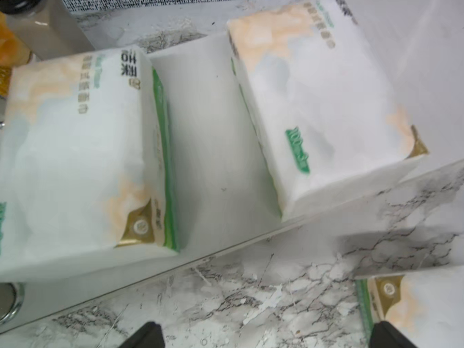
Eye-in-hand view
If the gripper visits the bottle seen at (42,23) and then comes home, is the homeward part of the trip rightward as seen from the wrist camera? yes
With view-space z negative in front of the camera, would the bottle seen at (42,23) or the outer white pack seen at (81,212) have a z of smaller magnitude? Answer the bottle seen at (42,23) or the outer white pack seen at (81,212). the outer white pack
